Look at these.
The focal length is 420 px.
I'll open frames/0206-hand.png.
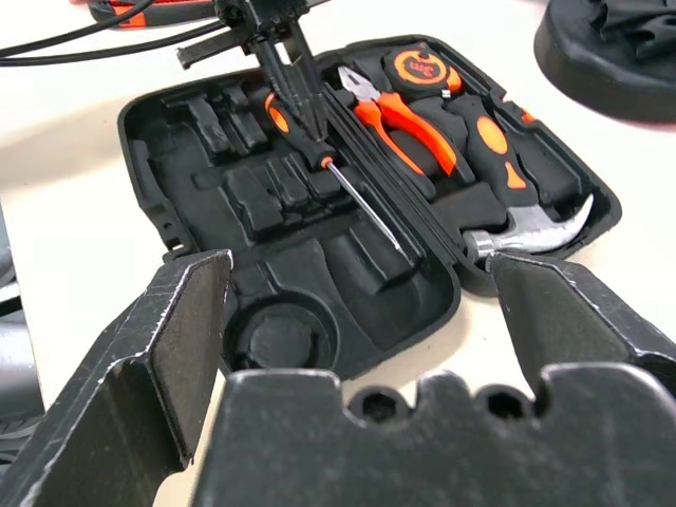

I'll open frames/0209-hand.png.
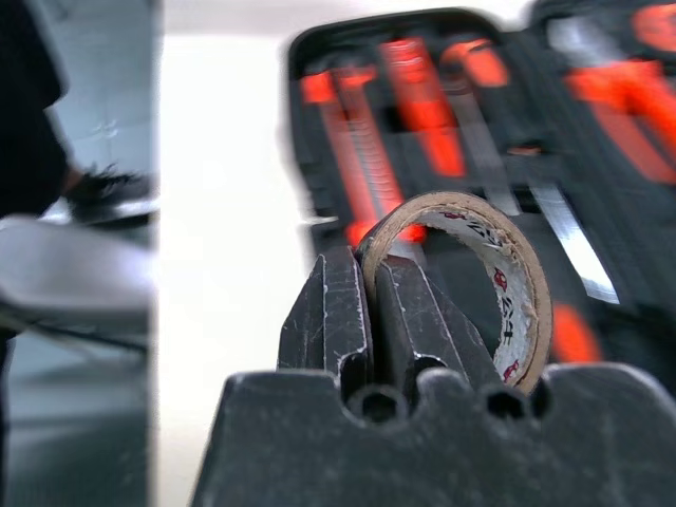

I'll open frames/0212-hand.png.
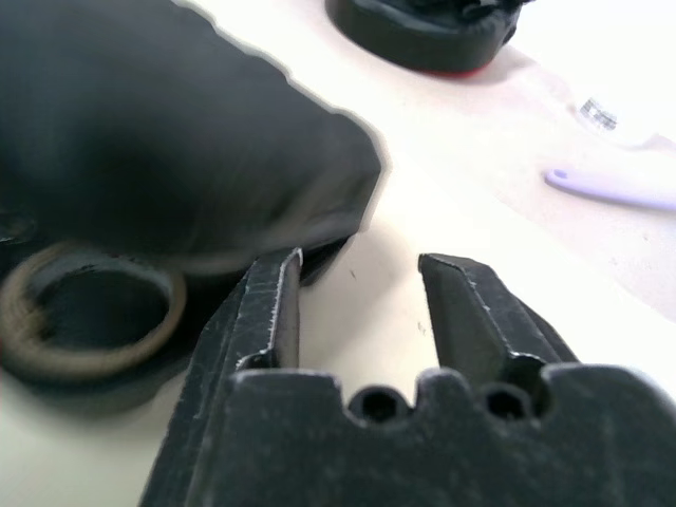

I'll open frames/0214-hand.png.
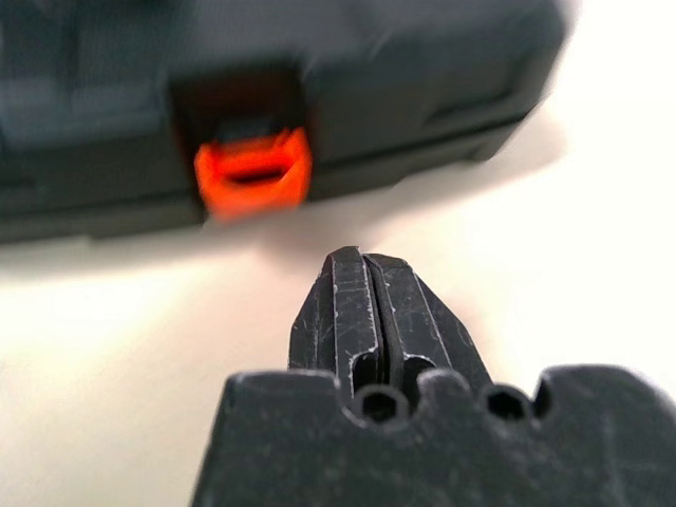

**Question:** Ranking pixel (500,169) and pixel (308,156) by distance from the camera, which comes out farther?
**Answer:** Pixel (500,169).

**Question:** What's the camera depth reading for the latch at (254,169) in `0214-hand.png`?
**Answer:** Roughly 0.116 metres.

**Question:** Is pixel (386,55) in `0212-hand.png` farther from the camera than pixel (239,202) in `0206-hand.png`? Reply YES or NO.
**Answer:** YES.

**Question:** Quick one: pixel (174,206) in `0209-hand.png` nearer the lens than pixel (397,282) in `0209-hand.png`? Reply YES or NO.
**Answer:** NO.

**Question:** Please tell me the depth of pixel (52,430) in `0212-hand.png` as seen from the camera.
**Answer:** Roughly 0.113 metres.

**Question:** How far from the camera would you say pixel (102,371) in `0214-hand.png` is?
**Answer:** Roughly 0.126 metres.

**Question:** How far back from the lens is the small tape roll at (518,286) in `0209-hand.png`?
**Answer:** Roughly 0.093 metres.

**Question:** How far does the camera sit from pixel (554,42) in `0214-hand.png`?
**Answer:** Roughly 0.116 metres.

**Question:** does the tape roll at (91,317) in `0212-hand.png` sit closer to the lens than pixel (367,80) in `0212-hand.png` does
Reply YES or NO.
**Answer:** YES.

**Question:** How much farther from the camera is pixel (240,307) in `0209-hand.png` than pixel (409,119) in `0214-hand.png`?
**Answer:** 0.078 metres.

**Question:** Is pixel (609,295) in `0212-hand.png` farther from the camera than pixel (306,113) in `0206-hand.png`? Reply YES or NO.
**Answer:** NO.

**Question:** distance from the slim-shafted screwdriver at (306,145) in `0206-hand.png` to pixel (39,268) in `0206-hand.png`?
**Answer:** Roughly 0.184 metres.

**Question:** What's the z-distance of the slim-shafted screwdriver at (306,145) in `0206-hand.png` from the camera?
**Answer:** Roughly 0.295 metres.

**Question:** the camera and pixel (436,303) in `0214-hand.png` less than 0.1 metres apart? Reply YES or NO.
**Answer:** YES.

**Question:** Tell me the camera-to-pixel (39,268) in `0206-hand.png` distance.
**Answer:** Roughly 0.247 metres.

